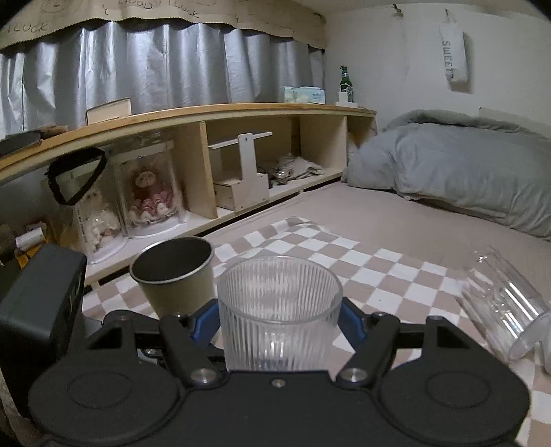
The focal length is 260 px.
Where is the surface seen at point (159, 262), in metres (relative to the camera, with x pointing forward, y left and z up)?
(0.249, 0.128, -0.026)

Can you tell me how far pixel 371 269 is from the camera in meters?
0.360

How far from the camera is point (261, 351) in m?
0.101

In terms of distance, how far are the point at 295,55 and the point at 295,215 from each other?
0.921 m

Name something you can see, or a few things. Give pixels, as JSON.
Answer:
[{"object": "clear tumbler", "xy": [506, 309]}, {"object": "olive cup", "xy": [176, 272]}]

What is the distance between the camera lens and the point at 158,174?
601 mm

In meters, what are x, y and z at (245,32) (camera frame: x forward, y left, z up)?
(0.843, 0.153, 0.894)

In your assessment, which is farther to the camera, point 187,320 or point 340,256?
point 340,256

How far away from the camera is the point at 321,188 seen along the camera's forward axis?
948mm

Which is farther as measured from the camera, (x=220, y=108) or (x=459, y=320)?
(x=220, y=108)

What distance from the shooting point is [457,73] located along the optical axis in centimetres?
75.1

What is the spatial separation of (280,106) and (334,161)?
1.554ft

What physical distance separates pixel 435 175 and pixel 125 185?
94.9 cm

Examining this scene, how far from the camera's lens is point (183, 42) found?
67.1 cm

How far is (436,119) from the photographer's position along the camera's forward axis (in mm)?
902

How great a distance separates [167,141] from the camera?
0.544m

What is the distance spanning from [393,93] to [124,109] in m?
1.211

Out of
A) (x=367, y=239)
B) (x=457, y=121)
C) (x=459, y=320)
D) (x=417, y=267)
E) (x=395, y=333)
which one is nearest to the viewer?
(x=395, y=333)
